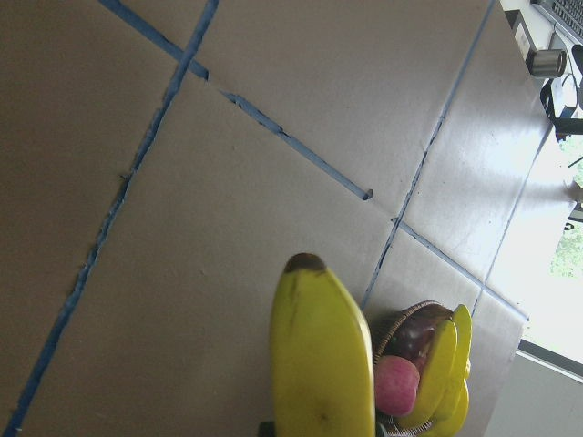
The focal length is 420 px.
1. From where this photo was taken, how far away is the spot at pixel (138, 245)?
The spot at pixel (138, 245) lies at roughly 0.372 m from the camera.
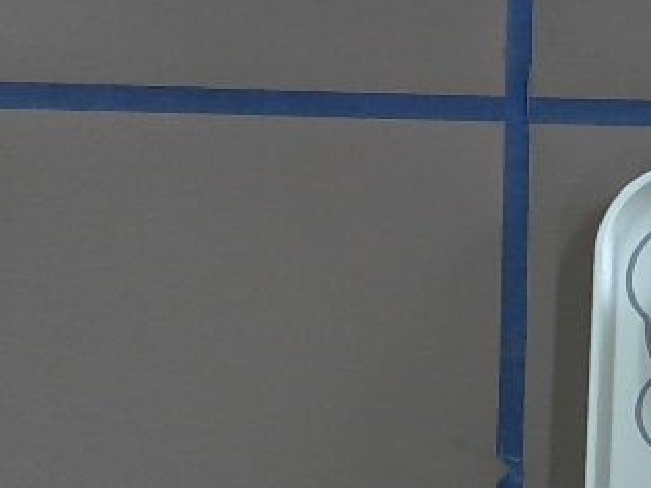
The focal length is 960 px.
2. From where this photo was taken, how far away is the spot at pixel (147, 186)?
The spot at pixel (147, 186) lies at roughly 0.367 m from the camera.
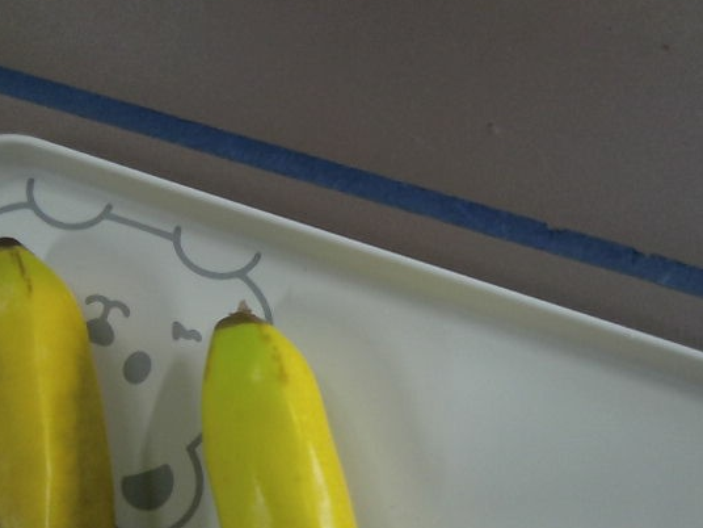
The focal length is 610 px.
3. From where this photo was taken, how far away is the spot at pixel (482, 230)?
The spot at pixel (482, 230) lies at roughly 0.210 m from the camera.
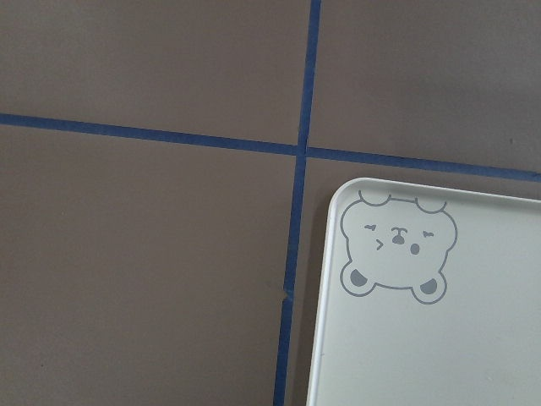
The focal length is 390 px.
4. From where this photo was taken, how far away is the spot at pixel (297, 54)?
The spot at pixel (297, 54) lies at roughly 0.379 m from the camera.
